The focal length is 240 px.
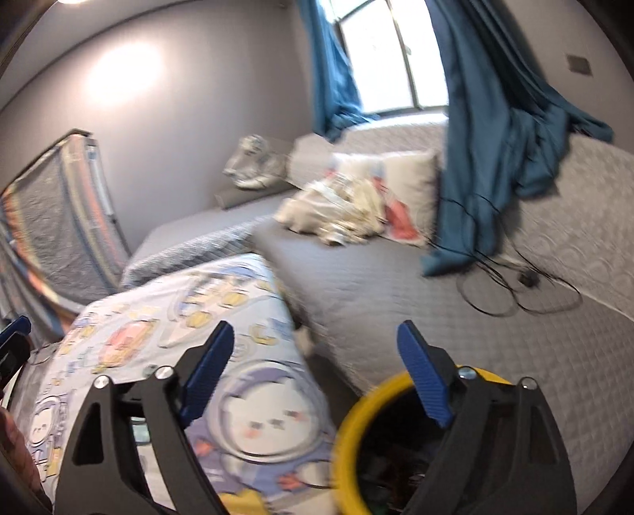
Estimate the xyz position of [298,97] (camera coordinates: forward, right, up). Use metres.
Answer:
(2.198, -0.199, 1.712)

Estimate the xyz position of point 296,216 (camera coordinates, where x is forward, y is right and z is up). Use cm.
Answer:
(110.1, -9.0, 18.6)

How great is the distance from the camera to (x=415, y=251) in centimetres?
82.6

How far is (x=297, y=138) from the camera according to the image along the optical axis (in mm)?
2361

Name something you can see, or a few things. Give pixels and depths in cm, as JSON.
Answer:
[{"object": "yellow trash bin", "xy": [352, 436], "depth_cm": 22.2}, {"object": "grey mattress", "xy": [396, 285], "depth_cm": 65.8}]

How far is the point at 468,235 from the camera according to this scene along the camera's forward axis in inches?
28.06

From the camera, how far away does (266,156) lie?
6.909 ft

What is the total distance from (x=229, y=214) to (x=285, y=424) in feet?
6.089

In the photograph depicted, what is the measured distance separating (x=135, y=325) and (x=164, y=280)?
0.208 m

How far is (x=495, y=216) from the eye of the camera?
638 millimetres

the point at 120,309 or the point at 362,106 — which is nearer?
the point at 120,309

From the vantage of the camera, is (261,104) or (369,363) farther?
(261,104)

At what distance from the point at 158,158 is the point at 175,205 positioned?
51.7 centimetres

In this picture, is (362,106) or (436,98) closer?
(436,98)

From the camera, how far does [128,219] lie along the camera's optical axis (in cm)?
187.6

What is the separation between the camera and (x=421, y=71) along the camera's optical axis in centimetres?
114.2

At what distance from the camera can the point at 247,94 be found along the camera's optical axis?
6.485 feet

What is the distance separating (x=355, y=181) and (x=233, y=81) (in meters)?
1.876
